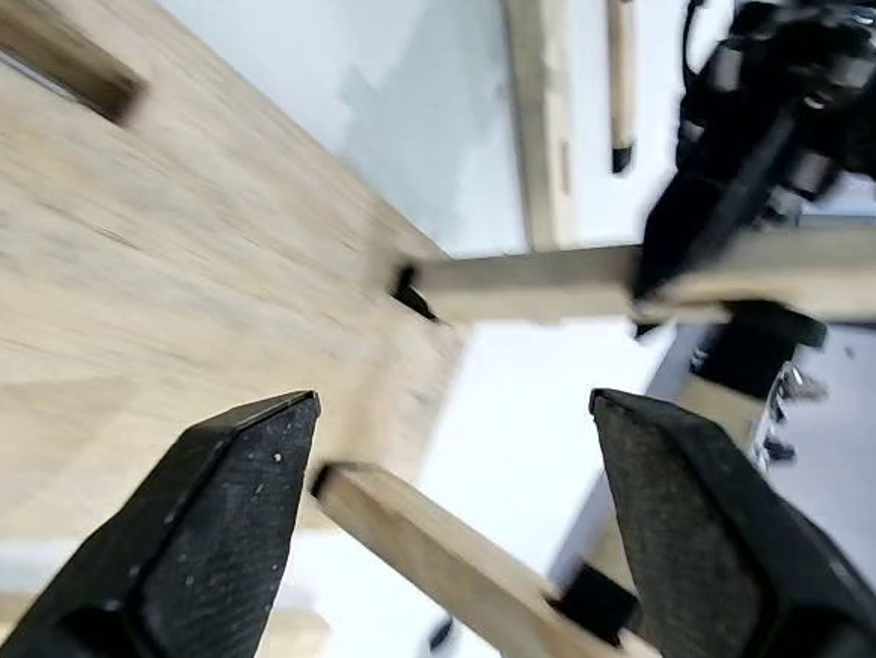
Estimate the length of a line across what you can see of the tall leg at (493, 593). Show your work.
Physical size ≈ 3.0 cm
Opposite edges: (470, 628), (516, 559)
Size in pixels = sqrt((516 - 470)^2 + (628 - 559)^2) = 83 px
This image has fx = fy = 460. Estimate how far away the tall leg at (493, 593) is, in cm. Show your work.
Distance from the camera = focal length * physical size / size in pixels = 460 * 3.0 / 83 = 16.6 cm
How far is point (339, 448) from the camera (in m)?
0.201
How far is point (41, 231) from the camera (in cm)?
10.9
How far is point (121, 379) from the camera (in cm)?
13.1
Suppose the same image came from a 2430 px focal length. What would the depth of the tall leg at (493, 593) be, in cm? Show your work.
Distance from the camera = focal length * physical size / size in pixels = 2430 * 3.0 / 83 = 87.8 cm
